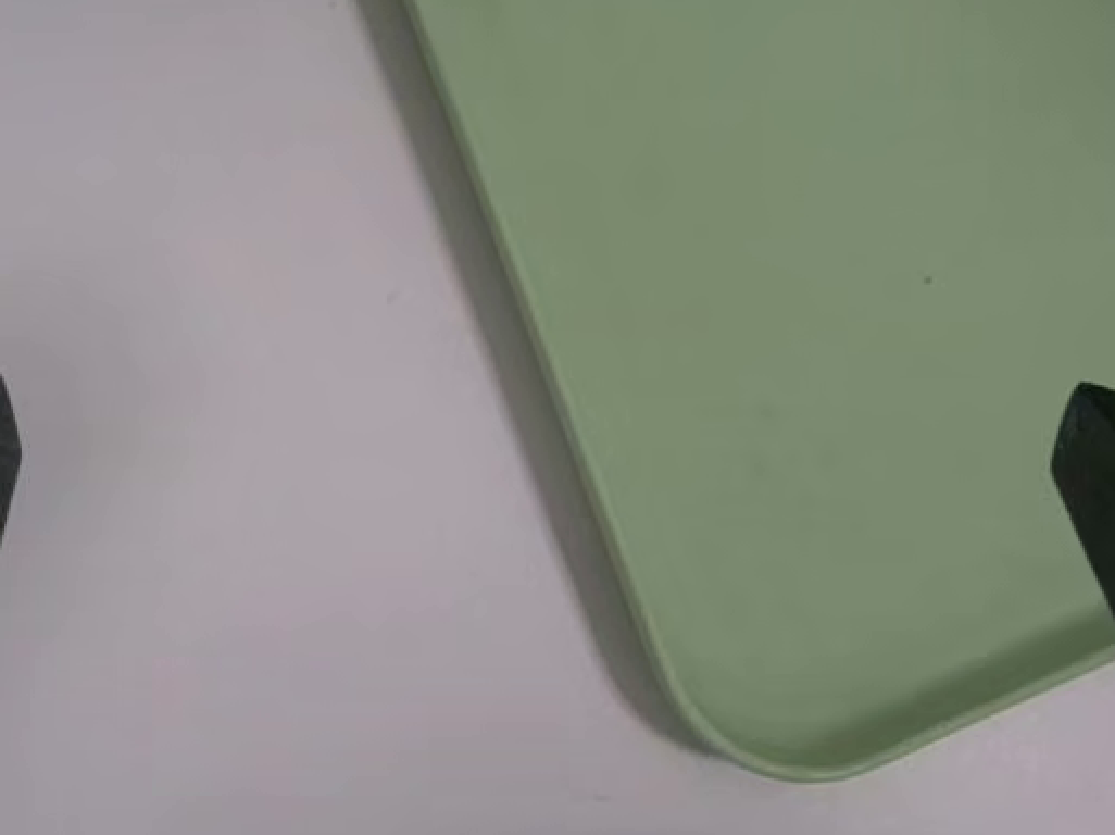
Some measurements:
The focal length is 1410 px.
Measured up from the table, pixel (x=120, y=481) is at 0.0 cm.
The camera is 27.5 cm above the table.
